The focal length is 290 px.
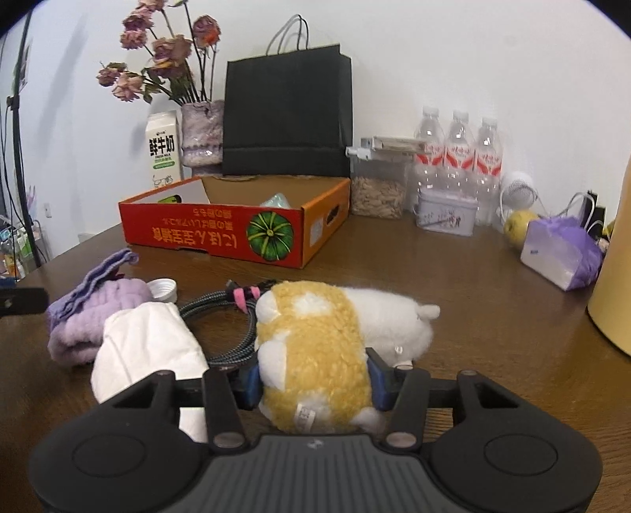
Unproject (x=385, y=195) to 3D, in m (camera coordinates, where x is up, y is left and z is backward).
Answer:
(0.158, -0.121, -0.493)

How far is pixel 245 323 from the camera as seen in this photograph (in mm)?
237

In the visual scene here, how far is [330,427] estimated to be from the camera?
94 millimetres

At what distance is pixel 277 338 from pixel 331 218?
1.015ft

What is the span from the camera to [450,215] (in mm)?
447

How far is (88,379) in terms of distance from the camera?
0.165m

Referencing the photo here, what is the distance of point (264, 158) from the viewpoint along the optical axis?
1.715 ft

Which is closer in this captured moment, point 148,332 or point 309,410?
point 309,410

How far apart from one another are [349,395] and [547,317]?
0.280m

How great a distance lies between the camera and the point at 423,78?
0.453 metres

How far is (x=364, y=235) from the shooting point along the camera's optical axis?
1.426ft

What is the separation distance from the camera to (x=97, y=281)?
0.638 ft

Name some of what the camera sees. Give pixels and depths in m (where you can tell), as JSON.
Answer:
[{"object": "purple bag", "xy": [560, 253], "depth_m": 0.290}, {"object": "white bottle cap", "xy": [162, 288], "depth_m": 0.258}, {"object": "yellow-and-white plush toy", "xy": [315, 347], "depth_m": 0.105}, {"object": "white cloth", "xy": [146, 347], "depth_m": 0.162}, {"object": "coiled black cable", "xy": [221, 312]}, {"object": "yellow jug", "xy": [615, 284]}]

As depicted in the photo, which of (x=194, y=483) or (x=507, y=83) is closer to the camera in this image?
(x=194, y=483)

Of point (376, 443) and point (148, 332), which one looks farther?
point (148, 332)

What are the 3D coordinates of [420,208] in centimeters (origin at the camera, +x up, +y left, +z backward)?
(12.7, -17.5, -46.1)

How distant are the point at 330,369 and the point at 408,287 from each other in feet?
0.724

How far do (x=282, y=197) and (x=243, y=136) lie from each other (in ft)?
0.806
